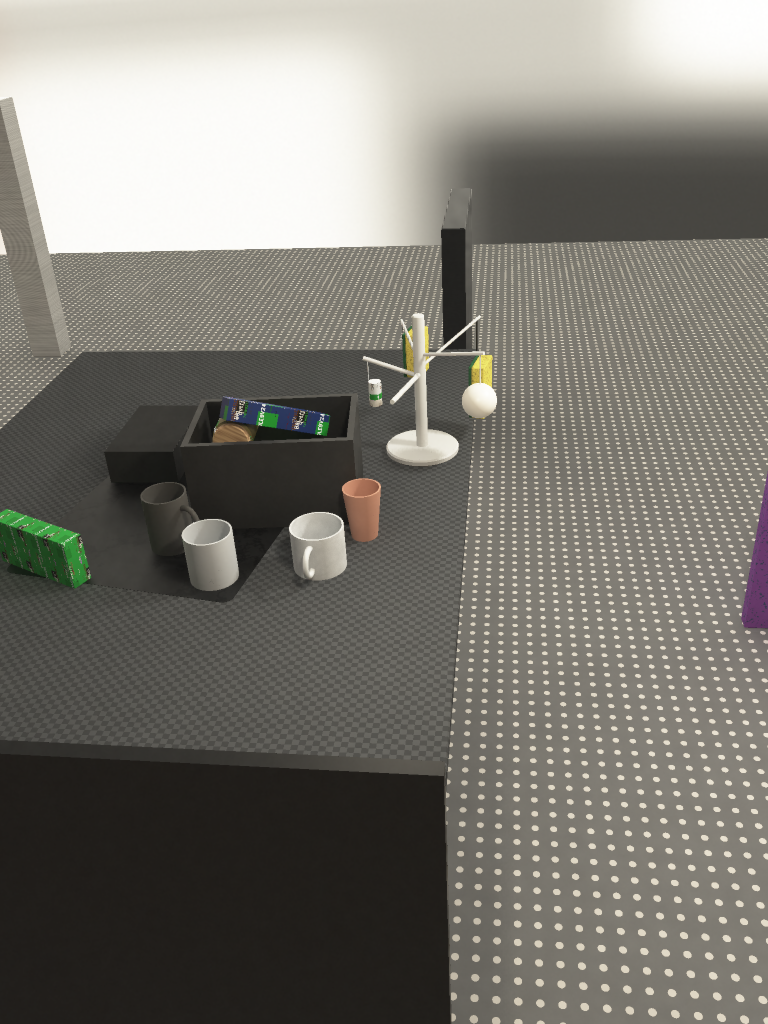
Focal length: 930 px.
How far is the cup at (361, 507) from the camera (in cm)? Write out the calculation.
Physical size: about 11.1 cm
Opposite edges: (361, 478), (361, 541)
Size in the image = 541 - 478 = 63 px
Depth = focal length * physical size / size in the image = 930 * 11.1 / 63 = 163.9 cm
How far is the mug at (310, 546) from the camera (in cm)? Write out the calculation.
Physical size: about 8.9 cm
Opposite edges: (291, 548), (344, 543)
Size in the image = sqrt((344 - 291)^2 + (548 - 543)^2) = 53 px
Depth = focal length * physical size / size in the image = 930 * 8.9 / 53 = 156.2 cm
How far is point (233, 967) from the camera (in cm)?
115.6
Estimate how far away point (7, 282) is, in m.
5.714
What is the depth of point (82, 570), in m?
1.557
